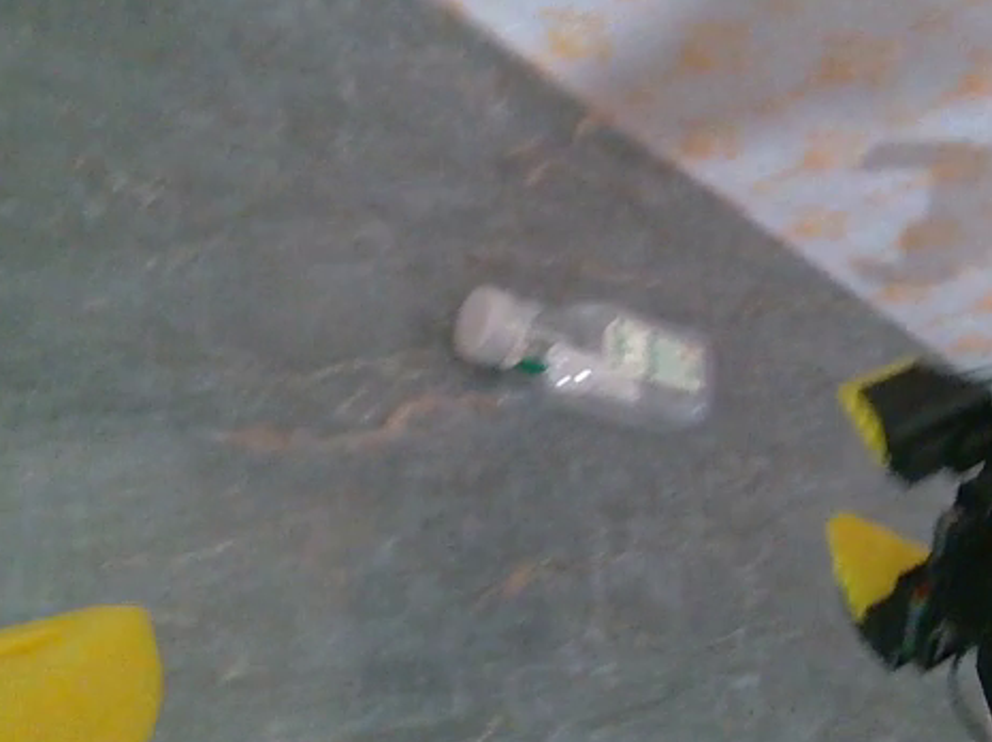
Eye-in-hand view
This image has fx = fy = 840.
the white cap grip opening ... 4.3 centimeters
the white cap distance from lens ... 44.9 centimeters
